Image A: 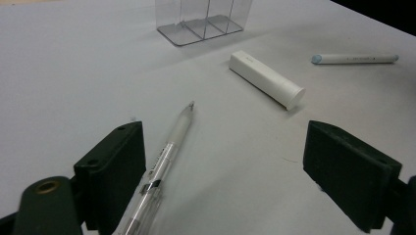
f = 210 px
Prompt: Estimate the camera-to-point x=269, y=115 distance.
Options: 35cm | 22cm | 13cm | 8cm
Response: 22cm

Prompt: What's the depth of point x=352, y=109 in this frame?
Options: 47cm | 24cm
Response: 24cm

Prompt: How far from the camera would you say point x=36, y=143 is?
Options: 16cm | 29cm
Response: 16cm

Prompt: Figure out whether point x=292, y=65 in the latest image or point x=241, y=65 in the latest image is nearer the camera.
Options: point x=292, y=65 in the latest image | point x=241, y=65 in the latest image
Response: point x=241, y=65 in the latest image

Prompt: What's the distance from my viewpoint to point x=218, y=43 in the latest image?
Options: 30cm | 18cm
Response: 30cm

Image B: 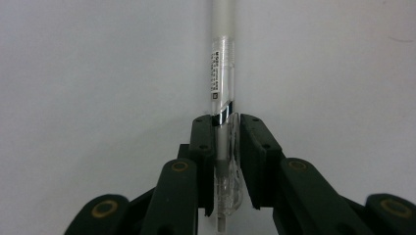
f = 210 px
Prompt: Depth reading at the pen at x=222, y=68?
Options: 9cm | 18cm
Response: 9cm

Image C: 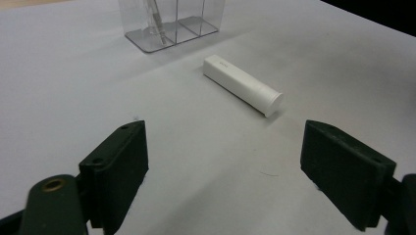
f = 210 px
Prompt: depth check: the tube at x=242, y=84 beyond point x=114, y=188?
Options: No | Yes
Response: Yes

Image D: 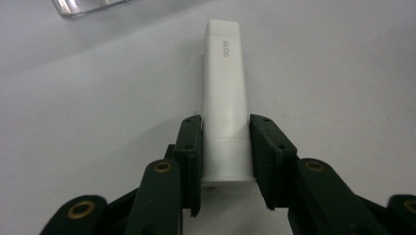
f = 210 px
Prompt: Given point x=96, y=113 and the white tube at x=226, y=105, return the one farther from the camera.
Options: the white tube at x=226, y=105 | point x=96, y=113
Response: point x=96, y=113

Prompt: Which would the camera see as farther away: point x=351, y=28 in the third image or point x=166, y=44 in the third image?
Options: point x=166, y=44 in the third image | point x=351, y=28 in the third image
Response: point x=351, y=28 in the third image

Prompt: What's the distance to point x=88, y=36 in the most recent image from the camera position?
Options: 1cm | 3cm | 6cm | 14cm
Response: 14cm

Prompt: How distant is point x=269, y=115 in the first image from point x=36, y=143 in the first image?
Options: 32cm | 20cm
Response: 20cm

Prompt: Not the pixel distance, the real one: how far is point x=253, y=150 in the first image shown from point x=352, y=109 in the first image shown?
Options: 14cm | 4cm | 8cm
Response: 14cm

